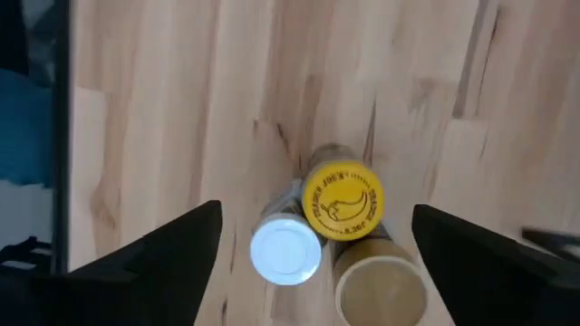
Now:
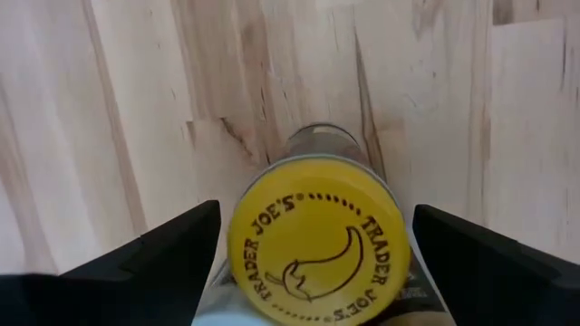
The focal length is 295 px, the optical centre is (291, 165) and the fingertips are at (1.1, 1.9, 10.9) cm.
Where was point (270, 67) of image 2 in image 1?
[318, 105]
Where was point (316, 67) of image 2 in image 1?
[346, 113]
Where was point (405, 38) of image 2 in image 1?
[402, 111]
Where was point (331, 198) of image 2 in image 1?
[359, 177]
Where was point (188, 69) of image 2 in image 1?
[267, 88]
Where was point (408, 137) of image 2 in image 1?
[389, 165]
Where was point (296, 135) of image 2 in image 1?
[324, 148]
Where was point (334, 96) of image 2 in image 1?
[353, 131]
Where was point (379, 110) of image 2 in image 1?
[377, 145]
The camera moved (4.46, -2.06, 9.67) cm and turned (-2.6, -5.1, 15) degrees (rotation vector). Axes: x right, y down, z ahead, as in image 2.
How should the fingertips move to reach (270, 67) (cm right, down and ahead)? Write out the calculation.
Match in image 1: (318, 105)
Lens distortion: small
With the camera's turn undone = (318, 105) rotated by (2.6, 5.1, -15) degrees = (326, 82)
Disparity in x = 326 - 270 = 56 px
Pixels from centre = 326 - 291 = 35 px
Depth = (focal length * move right - pixels from centre * move ahead) / disparity = (295 * 4.46 - 35 * 9.67) / 56 = (1315.7 - 338.45) / 56 = 977.25 / 56 = 17.5 cm
Right of the camera = (x - centre x) * depth / focal length = (270 - 291) * 17.5 / 295 = -1.2 cm
Down from the camera = (y - centre y) * depth / focal length = (67 - 165) * 17.5 / 295 = -5.8 cm
Offset = (right, down, depth) - fingertips = (-1.2, -5.8, 17.5) - (1.1, 1.9, 10.9) = (-2.3, -7.7, 6.6) cm
Between the fingers? no
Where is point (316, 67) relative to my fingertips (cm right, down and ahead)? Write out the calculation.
Match in image 1: (346, 113)
Lens distortion: small
With the camera's turn undone = (346, 113) rotated by (2.6, 5.1, -15) degrees = (356, 82)
Disparity in x = 356 - 316 = 40 px
Pixels from centre = 356 - 291 = 65 px
Depth = (focal length * move right - pixels from centre * move ahead) / disparity = (295 * 4.46 - 65 * 9.67) / 40 = (1315.7 - 628.55) / 40 = 687.15 / 40 = 17.2 cm
Right of the camera = (x - centre x) * depth / focal length = (316 - 291) * 17.2 / 295 = 1.5 cm
Down from the camera = (y - centre y) * depth / focal length = (67 - 165) * 17.2 / 295 = -5.7 cm
Offset = (right, down, depth) - fingertips = (1.5, -5.7, 17.2) - (1.1, 1.9, 10.9) = (0.4, -7.6, 6.3) cm
Between the fingers? no
